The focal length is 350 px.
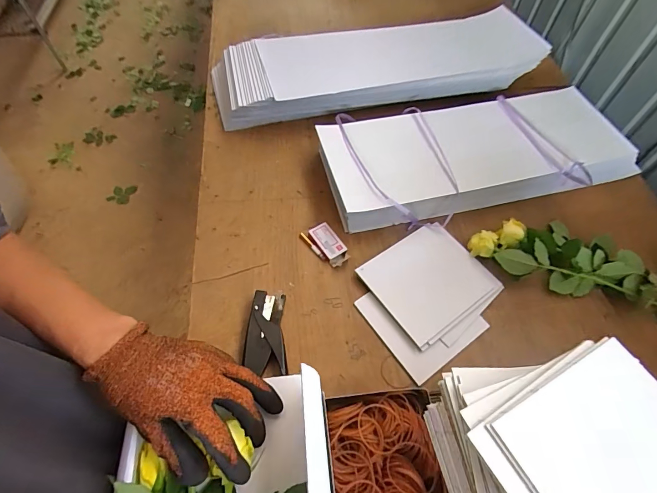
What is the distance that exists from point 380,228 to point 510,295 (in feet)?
0.810

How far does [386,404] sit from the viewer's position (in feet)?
1.393

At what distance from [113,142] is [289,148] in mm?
1865

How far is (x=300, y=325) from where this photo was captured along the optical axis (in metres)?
0.552

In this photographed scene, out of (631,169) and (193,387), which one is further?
(631,169)

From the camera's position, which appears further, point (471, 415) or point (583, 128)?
point (583, 128)

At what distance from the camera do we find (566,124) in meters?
0.720

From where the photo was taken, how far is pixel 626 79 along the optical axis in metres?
0.893

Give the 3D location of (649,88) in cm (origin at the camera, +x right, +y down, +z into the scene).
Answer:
(78.4, -38.5, 86.0)

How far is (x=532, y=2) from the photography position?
113.6cm

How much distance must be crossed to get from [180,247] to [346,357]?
1.276 m

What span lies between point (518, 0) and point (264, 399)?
59.87 inches

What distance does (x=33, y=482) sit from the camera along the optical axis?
9.46 inches

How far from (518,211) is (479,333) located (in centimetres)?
29.3

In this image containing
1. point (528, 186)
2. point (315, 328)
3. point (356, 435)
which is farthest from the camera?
point (528, 186)

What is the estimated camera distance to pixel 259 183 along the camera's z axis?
705mm

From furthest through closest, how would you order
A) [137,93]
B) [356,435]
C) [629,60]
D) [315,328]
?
[137,93] → [629,60] → [315,328] → [356,435]

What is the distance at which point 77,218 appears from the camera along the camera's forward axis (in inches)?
68.99

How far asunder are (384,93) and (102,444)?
74.1 cm

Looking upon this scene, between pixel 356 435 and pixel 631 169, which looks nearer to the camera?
pixel 356 435

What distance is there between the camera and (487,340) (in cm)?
55.7

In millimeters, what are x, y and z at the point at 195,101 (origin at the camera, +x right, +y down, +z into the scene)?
(-813, -891, 2155)

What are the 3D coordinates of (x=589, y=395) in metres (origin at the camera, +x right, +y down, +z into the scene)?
(0.223, 0.127, 0.300)
